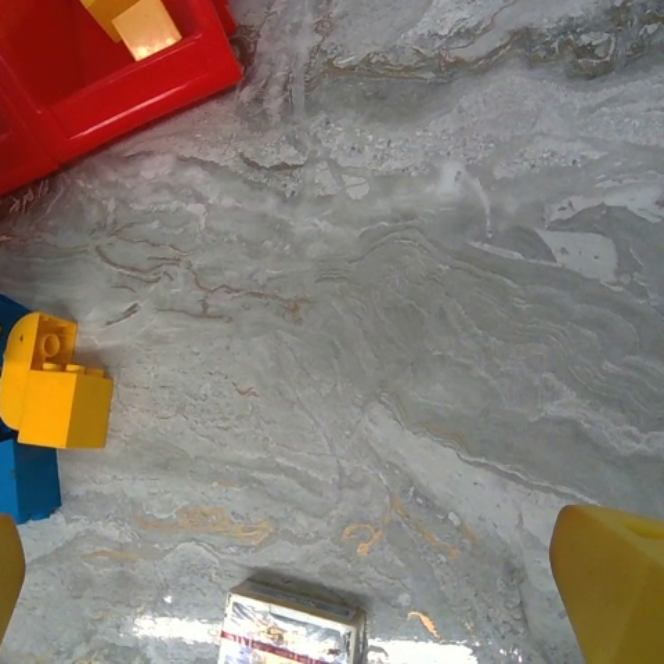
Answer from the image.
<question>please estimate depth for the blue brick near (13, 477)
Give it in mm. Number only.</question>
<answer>277</answer>
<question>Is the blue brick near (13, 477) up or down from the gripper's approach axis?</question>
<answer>down</answer>
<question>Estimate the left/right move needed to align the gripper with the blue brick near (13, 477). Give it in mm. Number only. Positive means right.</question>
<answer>-139</answer>
